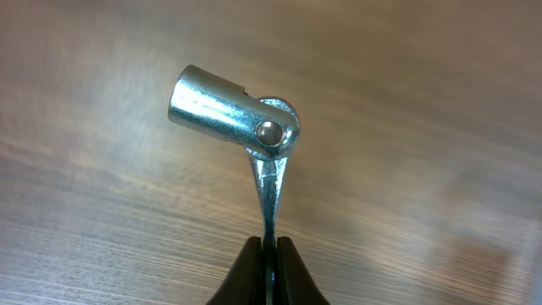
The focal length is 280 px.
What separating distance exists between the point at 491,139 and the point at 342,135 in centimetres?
14.5

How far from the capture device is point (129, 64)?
0.19 meters

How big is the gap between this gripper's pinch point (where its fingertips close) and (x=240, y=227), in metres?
0.11

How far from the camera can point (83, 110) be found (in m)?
0.18

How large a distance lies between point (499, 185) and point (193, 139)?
10.61 inches

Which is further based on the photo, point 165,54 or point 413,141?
point 413,141

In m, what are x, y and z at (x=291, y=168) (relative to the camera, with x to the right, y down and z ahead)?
(0.015, 0.011, 0.209)

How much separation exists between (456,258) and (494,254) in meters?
0.04

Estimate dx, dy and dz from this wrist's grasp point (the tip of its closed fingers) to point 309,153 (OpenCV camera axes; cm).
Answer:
(3.0, -3.3, 11.6)

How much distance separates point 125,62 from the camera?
0.19 meters

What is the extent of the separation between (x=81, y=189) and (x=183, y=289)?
9.7cm

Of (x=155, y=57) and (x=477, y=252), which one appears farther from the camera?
(x=477, y=252)

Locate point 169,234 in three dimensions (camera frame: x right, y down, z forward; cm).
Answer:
(-7.2, 5.7, 19.1)

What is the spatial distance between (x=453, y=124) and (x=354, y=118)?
0.309 ft

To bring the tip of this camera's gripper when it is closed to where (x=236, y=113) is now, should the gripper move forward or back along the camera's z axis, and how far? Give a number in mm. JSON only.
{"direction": "back", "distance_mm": 18}

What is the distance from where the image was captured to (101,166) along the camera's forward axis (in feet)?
0.60

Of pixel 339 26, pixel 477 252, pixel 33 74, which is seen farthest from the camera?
pixel 477 252

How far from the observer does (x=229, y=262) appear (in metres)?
0.20

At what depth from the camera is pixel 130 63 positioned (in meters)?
0.19

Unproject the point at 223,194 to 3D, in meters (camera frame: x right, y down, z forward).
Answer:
(-0.035, 0.030, 0.199)

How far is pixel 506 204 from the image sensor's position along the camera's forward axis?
248 mm

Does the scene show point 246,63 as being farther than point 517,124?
No

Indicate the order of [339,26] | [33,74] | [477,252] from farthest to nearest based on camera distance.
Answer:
[477,252] → [339,26] → [33,74]

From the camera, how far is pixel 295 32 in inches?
8.27

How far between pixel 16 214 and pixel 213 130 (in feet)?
0.59

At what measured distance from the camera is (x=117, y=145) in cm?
18.5

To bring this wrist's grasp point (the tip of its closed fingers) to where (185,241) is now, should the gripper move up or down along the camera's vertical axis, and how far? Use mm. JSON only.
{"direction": "down", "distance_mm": 28}
